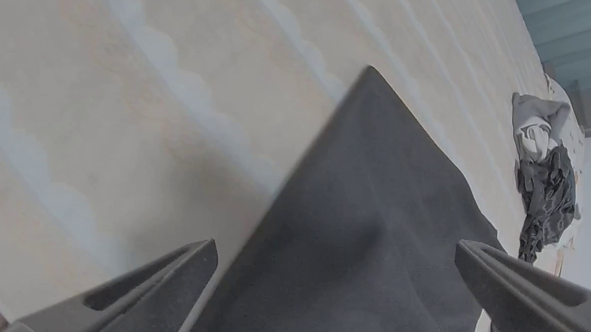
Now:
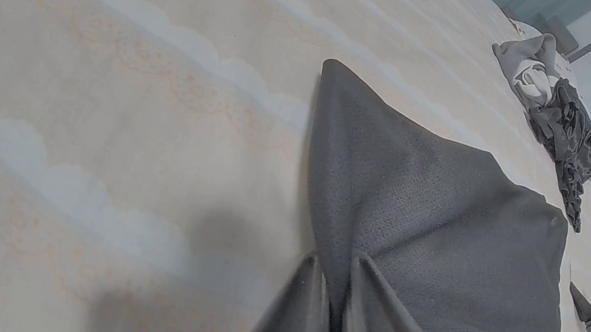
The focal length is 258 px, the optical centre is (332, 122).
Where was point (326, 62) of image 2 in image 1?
[367, 66]
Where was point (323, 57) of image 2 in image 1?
[367, 60]
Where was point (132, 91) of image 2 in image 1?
[243, 40]
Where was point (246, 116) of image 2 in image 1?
[308, 82]
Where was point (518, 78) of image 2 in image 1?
[523, 130]
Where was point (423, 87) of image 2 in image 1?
[432, 105]
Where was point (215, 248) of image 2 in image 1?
[266, 153]
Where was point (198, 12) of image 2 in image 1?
out of view
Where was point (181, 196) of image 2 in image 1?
[257, 116]
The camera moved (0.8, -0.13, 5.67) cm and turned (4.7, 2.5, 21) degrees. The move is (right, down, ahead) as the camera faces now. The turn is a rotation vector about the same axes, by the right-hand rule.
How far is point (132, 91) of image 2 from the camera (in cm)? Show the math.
In image 1: (243, 40)
Lens distortion: too large to triangulate
Estimated depth ~ 8.3 cm
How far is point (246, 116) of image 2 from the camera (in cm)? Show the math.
In image 1: (308, 82)
Lens distortion: small
Corrected for the turn = (308, 82) rotated by (-4.7, -2.5, -21) degrees = (288, 116)
Parallax in x = 288 - 246 = 42 px
Pixels from centre = 288 - 332 = -44 px
Depth = (focal length * move right - pixels from centre * move ahead) / parallax = (258 * 0.8 - (-44) * 5.67) / 42 = (206.4 - (-249.48)) / 42 = 455.88 / 42 = 10.9 cm
